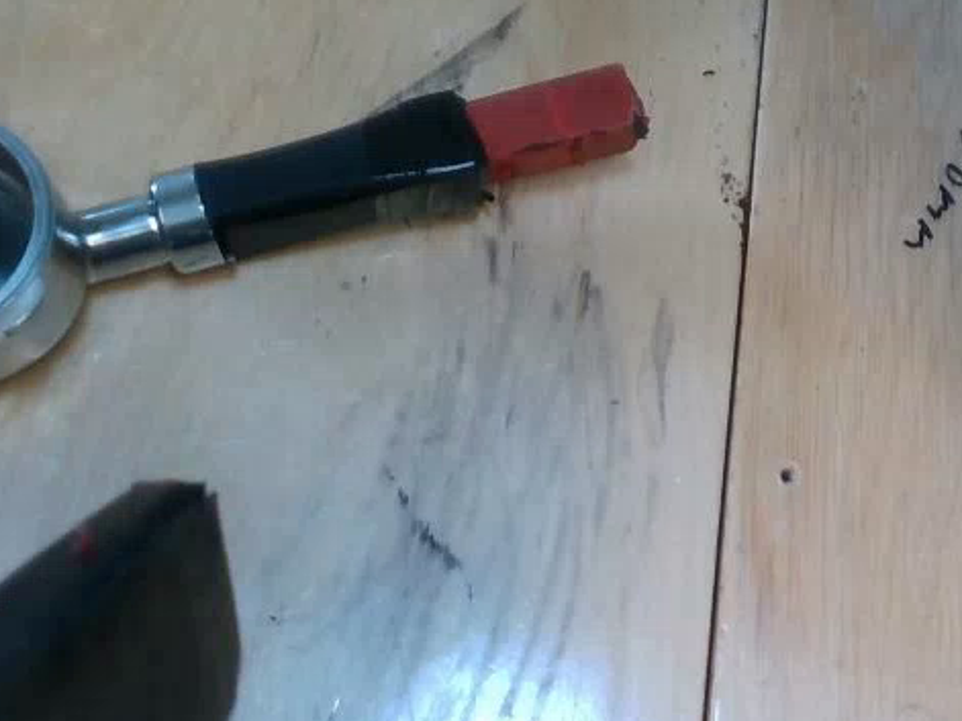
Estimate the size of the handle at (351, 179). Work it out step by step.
Physical span: about 7.1 cm
Opposite edges: (208, 220), (479, 143)
Apparent span = sqrt((479 - 208)^2 + (220 - 143)^2) = 282 px
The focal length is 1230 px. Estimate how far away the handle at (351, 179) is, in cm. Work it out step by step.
Distance from the camera = focal length * physical span / apparent span = 1230 * 7.1 / 282 = 31.0 cm
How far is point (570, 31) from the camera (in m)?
0.379
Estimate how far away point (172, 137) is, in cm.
34.2
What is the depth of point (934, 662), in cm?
30.8
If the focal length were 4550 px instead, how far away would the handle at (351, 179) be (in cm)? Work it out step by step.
Distance from the camera = focal length * physical span / apparent span = 4550 * 7.1 / 282 = 114.6 cm
